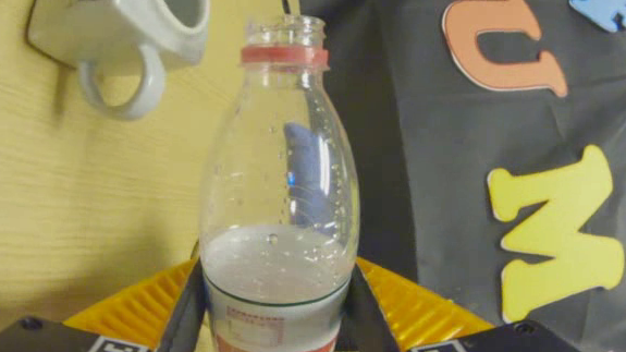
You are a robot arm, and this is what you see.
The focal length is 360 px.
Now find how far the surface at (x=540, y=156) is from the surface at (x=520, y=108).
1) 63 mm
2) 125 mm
2) 125 mm
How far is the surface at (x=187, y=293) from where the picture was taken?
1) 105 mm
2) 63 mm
1) 105 mm
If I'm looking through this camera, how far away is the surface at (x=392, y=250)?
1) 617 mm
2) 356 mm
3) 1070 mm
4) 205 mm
1) 617 mm
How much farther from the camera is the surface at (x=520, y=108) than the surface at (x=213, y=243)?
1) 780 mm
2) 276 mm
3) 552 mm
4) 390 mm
3) 552 mm
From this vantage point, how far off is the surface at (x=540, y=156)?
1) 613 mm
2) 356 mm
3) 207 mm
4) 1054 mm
1) 613 mm
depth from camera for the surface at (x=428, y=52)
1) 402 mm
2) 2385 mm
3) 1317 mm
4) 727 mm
4) 727 mm
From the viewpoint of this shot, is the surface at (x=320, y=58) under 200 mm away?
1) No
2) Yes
2) Yes
